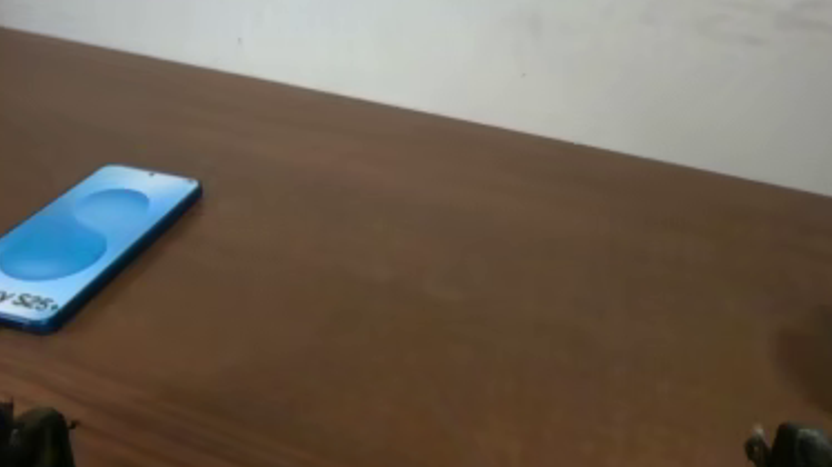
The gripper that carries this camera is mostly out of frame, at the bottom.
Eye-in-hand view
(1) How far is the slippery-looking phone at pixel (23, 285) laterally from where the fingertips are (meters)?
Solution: 0.210 m left
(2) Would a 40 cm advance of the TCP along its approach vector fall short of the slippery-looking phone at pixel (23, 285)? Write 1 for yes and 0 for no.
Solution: 0
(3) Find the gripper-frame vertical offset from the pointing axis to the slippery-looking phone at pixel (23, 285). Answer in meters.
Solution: 0.131 m down
